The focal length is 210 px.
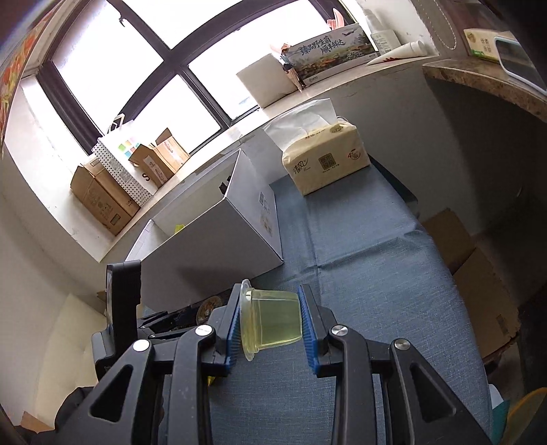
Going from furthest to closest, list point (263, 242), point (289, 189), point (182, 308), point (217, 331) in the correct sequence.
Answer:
1. point (289, 189)
2. point (182, 308)
3. point (263, 242)
4. point (217, 331)

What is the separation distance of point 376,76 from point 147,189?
93.0 centimetres

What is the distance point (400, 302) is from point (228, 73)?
3.428 feet

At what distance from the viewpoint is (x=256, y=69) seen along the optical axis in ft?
1.88

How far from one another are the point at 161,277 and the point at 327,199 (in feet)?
0.93

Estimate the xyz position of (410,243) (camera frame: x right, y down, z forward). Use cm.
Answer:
(14.8, 0.6, 18.6)

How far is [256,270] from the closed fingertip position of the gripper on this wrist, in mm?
158

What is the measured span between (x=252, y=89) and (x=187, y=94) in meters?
0.41

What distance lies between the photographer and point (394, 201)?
23.5 centimetres

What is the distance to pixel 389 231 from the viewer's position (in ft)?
0.69

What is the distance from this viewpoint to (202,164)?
0.47 m

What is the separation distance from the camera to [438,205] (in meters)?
0.48

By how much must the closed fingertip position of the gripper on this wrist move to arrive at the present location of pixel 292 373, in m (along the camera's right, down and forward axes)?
(0.021, 0.092, 0.039)

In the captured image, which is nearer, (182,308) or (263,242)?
(263,242)

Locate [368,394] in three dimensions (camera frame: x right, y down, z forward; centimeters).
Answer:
(2.8, 4.4, 4.2)

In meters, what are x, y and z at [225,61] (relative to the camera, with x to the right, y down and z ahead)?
(-0.201, -0.801, 0.694)

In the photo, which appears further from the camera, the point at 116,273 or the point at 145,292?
the point at 145,292

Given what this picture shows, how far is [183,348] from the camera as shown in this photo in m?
0.06

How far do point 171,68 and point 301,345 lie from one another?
113.6 centimetres

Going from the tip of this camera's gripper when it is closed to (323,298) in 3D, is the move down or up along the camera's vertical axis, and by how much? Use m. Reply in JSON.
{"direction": "down", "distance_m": 0.028}

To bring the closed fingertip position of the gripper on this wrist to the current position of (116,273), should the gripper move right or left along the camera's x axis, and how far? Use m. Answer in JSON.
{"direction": "left", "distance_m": 0.128}

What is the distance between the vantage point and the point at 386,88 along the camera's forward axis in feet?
1.01

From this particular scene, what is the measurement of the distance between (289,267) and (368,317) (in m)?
0.13

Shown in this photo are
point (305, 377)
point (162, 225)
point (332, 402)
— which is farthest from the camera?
point (162, 225)

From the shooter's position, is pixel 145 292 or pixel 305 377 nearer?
pixel 305 377

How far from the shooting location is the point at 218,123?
88.5 centimetres

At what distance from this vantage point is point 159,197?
0.58m
